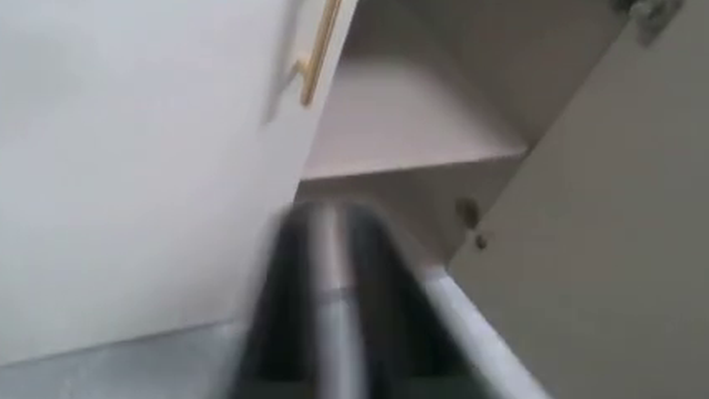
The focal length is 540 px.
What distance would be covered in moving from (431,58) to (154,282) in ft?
1.780

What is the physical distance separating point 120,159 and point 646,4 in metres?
0.587

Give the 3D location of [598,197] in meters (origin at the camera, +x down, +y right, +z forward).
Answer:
(0.000, 0.325, 0.771)

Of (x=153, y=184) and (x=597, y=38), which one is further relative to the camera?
(x=597, y=38)

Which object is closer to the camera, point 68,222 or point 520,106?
point 68,222

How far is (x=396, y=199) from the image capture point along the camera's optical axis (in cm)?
110.4

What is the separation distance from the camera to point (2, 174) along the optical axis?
16.99 inches

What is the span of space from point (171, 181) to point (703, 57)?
573 millimetres

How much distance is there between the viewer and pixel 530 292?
0.896 metres

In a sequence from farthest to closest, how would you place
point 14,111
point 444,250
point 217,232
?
point 444,250 → point 217,232 → point 14,111

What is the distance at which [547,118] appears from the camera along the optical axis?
812 millimetres

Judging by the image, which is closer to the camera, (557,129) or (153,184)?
(153,184)

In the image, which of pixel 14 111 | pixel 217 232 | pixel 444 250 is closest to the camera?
pixel 14 111

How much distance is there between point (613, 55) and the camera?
705mm

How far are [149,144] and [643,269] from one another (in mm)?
635

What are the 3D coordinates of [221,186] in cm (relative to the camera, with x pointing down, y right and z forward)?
(-1.4, -14.3, 57.0)

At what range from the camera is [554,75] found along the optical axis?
30.79 inches

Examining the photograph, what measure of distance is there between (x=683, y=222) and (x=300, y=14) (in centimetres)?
52.8

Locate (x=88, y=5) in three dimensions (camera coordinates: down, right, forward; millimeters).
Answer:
(-132, -181, 361)

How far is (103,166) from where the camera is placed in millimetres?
476

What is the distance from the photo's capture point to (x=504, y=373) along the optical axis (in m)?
1.041

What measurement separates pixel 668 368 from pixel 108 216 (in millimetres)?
726

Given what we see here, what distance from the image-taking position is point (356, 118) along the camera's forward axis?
737 millimetres
